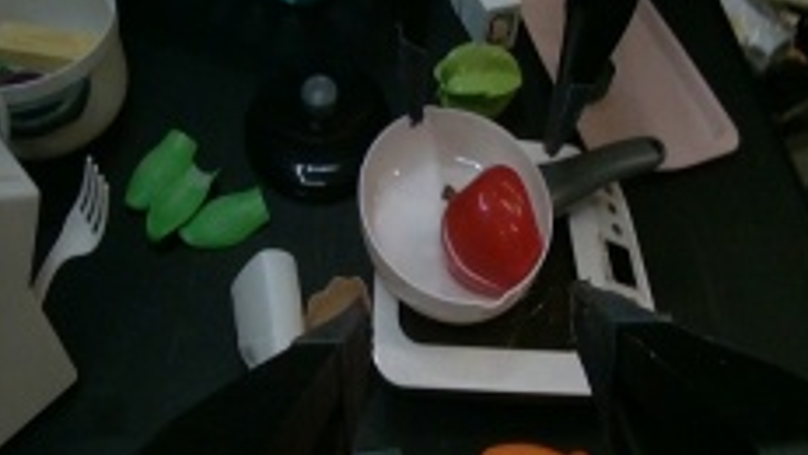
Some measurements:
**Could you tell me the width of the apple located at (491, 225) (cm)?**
~5.3 cm.

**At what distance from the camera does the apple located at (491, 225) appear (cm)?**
~29.2 cm.

